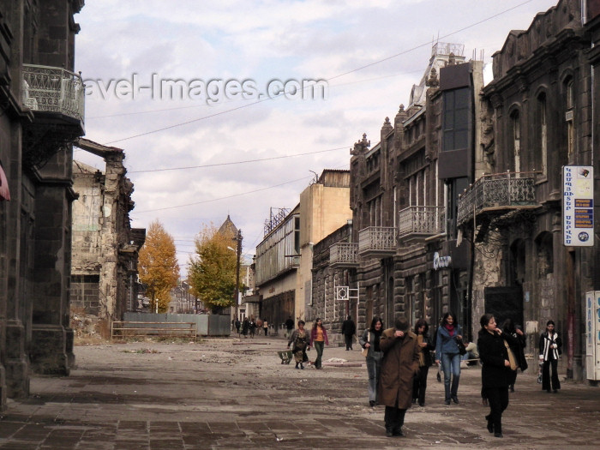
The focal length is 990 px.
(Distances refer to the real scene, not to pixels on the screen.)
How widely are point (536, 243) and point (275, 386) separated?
10.3 m

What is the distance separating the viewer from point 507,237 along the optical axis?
102 feet

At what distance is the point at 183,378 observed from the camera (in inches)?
936

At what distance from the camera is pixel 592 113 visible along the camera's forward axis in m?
24.1

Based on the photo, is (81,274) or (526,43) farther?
(81,274)

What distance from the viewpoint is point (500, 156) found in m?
31.6

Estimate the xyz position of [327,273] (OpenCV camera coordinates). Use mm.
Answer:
(1730, 2980, 61656)

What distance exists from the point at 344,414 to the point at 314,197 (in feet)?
178

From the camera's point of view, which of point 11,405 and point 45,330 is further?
point 45,330

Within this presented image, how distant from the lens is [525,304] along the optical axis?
29.2m

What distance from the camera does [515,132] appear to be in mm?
30688

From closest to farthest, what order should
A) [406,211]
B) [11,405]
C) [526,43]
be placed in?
[11,405]
[526,43]
[406,211]

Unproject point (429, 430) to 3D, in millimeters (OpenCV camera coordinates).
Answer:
(1759, 2787, 13453)

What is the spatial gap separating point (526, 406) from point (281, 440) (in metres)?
6.86

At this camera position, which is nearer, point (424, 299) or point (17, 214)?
point (17, 214)

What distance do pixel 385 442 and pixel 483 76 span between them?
23.9 meters

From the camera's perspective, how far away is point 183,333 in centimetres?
6381

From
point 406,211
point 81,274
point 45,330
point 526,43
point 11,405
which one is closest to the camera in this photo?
point 11,405

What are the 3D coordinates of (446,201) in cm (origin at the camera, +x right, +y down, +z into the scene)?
(532, -87, 3612)

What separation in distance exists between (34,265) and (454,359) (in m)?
10.4

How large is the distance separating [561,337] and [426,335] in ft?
27.0

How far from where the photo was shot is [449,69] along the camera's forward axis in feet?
114

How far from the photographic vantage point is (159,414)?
48.3 ft
